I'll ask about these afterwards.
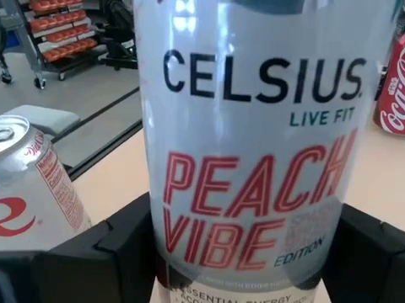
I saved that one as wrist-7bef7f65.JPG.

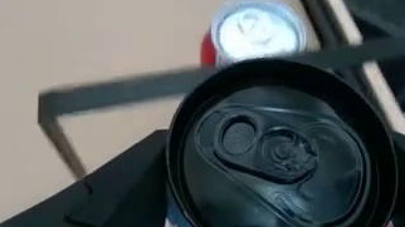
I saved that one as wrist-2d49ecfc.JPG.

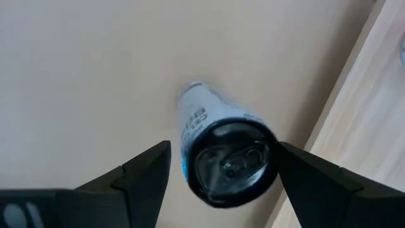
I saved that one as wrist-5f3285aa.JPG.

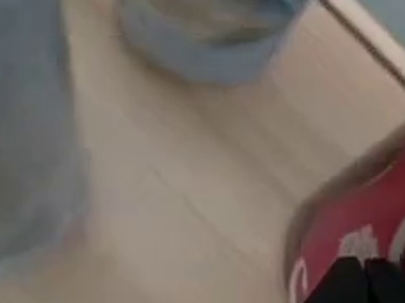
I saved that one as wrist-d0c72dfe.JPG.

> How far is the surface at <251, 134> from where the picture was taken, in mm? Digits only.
186
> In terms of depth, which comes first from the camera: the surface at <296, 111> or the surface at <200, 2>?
surface at <200, 2>
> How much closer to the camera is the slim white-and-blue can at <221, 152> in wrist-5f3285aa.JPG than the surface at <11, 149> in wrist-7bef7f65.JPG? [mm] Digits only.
58
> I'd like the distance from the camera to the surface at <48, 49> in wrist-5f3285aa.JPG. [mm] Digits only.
213
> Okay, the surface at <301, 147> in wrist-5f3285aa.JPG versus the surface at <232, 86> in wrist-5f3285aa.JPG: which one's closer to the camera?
surface at <232, 86> in wrist-5f3285aa.JPG
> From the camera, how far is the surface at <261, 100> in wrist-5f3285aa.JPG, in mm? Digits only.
266
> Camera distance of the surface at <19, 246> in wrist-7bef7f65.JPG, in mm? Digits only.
172
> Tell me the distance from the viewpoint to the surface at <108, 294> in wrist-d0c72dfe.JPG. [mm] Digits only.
164
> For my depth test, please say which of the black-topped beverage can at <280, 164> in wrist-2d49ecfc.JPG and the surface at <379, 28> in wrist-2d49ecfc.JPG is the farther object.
surface at <379, 28> in wrist-2d49ecfc.JPG
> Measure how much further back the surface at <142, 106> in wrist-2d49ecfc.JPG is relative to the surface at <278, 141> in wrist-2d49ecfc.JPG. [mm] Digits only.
257
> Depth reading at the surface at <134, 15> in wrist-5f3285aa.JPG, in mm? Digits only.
217
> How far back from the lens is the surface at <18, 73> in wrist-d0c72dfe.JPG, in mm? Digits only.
72
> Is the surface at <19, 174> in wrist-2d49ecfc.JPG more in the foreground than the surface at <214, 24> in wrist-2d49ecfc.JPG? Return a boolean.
false
